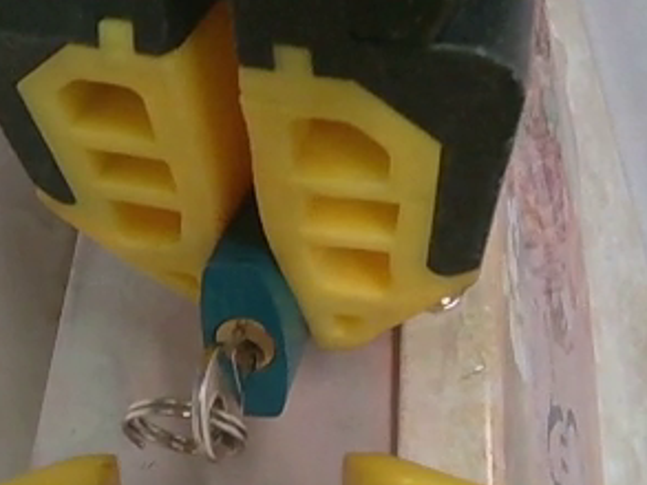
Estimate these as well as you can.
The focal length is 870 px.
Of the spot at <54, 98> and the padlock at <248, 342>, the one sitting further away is the padlock at <248, 342>.
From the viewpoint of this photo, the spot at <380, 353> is 139 mm away.
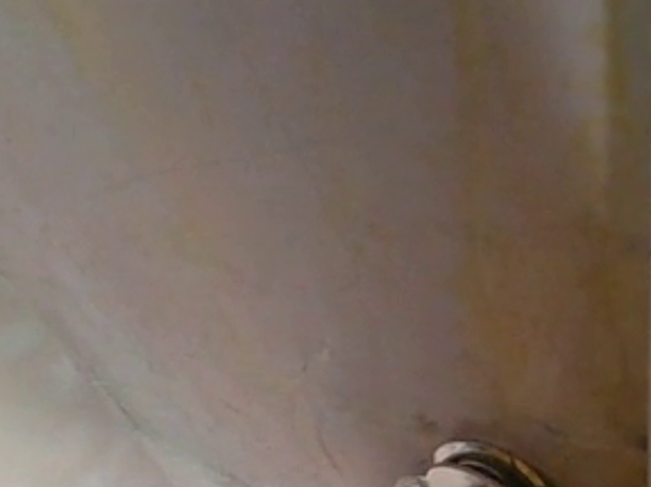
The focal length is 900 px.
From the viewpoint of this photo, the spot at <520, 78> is 53 mm away.
